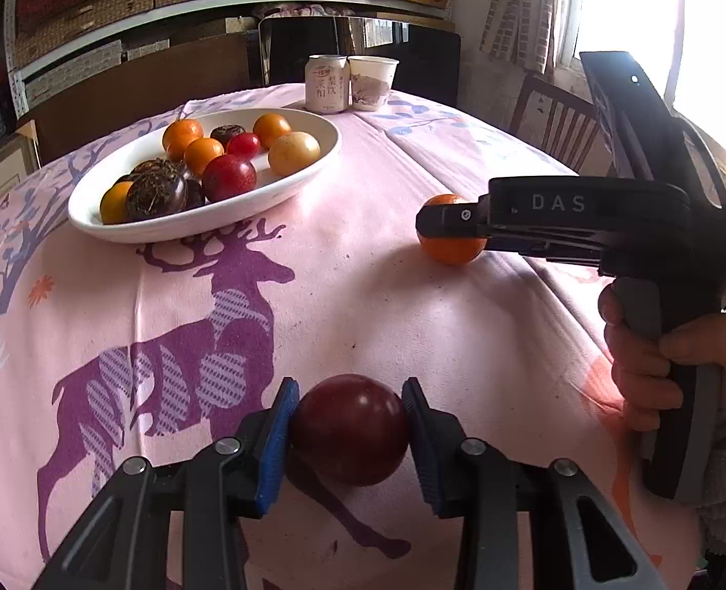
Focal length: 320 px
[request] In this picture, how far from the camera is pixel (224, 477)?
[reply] 6 cm
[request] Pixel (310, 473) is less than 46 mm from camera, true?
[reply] no
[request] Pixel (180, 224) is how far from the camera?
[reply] 16 cm
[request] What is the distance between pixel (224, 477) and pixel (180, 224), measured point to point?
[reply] 15 cm
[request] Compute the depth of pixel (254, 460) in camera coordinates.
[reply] 7 cm
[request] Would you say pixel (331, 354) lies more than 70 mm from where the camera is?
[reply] yes
